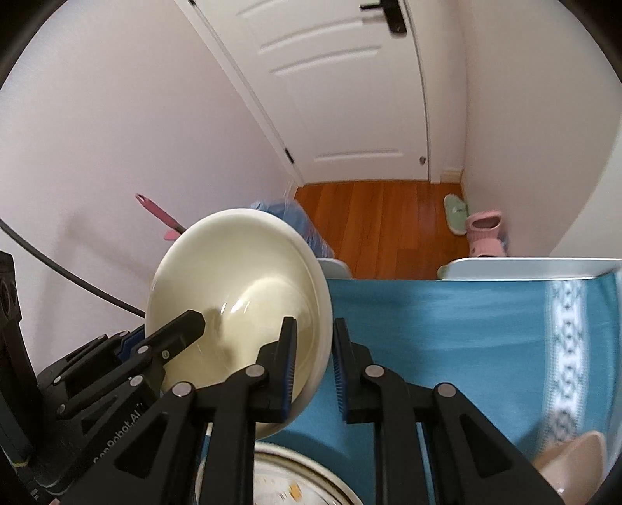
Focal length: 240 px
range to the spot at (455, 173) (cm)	106.5
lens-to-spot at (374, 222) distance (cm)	117.3
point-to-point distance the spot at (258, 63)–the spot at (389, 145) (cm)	76.3
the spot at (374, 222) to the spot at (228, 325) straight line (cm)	111.5
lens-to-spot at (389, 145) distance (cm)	106.5
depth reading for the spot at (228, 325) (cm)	16.3
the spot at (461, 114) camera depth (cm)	75.7
